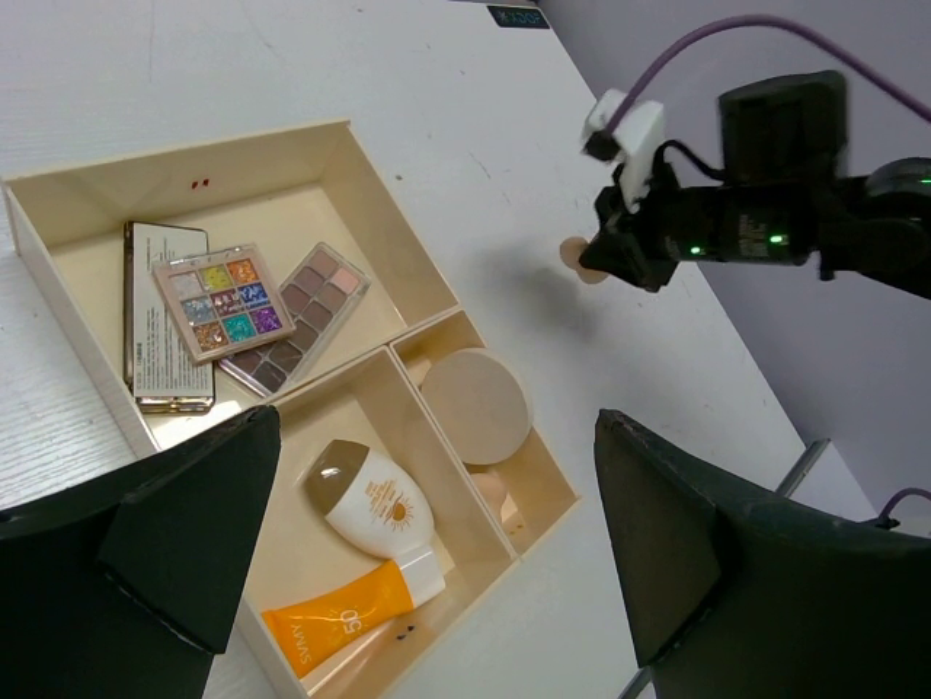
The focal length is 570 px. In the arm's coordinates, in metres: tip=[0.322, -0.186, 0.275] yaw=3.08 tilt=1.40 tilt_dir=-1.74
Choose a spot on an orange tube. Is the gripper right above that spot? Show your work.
Orange tube: at (342, 632)
Going straight down, the gripper lands at: (226, 549)
Error right in the picture ~ 0.071 m
Error up in the picture ~ -0.045 m
Picture right, in the arm's axes = (cos(yaw), sin(yaw)) = (cos(3.08), sin(3.08)) = (-0.998, 0.062)
Picture up, in the arm's axes = (-sin(yaw), cos(yaw)) = (-0.062, -0.998)
Move = error right * picture right + error up * picture up = 0.071 * (-0.998, 0.062) + (-0.045) * (-0.062, -0.998) = (-0.068, 0.049) m
New position = tip + move = (0.322, -0.186) + (-0.068, 0.049) = (0.254, -0.137) m
Length of the move = sqrt((-0.068)**2 + 0.049**2) = 0.084 m
Lined up (within 0.02 m)? 0.084 >= 0.02, so no
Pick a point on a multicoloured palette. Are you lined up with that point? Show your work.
Multicoloured palette: at (223, 299)
Going straight down, the gripper lands at: (226, 549)
Error right in the picture ~ -0.036 m
Error up in the picture ~ 0.154 m
Picture right, in the arm's axes = (cos(yaw), sin(yaw)) = (cos(3.08), sin(3.08)) = (-0.998, 0.062)
Picture up, in the arm's axes = (-sin(yaw), cos(yaw)) = (-0.062, -0.998)
Move = error right * picture right + error up * picture up = -0.036 * (-0.998, 0.062) + 0.154 * (-0.062, -0.998) = (0.026, -0.156) m
New position = tip + move = (0.322, -0.186) + (0.026, -0.156) = (0.348, -0.342) m
Length of the move = sqrt(0.026**2 + (-0.156)**2) = 0.158 m
Lined up (within 0.02 m)? 0.158 >= 0.02, so no
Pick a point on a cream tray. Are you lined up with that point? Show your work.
Cream tray: at (392, 206)
Going straight down, the gripper lands at: (226, 549)
Error right in the picture ~ 0.059 m
Error up in the picture ~ 0.242 m
Picture right, in the arm's axes = (cos(yaw), sin(yaw)) = (cos(3.08), sin(3.08)) = (-0.998, 0.062)
Picture up, in the arm's axes = (-sin(yaw), cos(yaw)) = (-0.062, -0.998)
Move = error right * picture right + error up * picture up = 0.059 * (-0.998, 0.062) + 0.242 * (-0.062, -0.998) = (-0.074, -0.238) m
New position = tip + move = (0.322, -0.186) + (-0.074, -0.238) = (0.248, -0.424) m
Length of the move = sqrt((-0.074)**2 + (-0.238)**2) = 0.249 m
Lined up (within 0.02 m)? 0.249 >= 0.02, so no
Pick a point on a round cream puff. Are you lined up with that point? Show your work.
Round cream puff: at (473, 405)
Going straight down, the gripper lands at: (226, 549)
Error right in the picture ~ 0.144 m
Error up in the picture ~ 0.107 m
Picture right, in the arm's axes = (cos(yaw), sin(yaw)) = (cos(3.08), sin(3.08)) = (-0.998, 0.062)
Picture up, in the arm's axes = (-sin(yaw), cos(yaw)) = (-0.062, -0.998)
Move = error right * picture right + error up * picture up = 0.144 * (-0.998, 0.062) + 0.107 * (-0.062, -0.998) = (-0.150, -0.098) m
New position = tip + move = (0.322, -0.186) + (-0.150, -0.098) = (0.172, -0.284) m
Length of the move = sqrt((-0.150)**2 + (-0.098)**2) = 0.179 m
Lined up (within 0.02 m)? 0.179 >= 0.02, so no
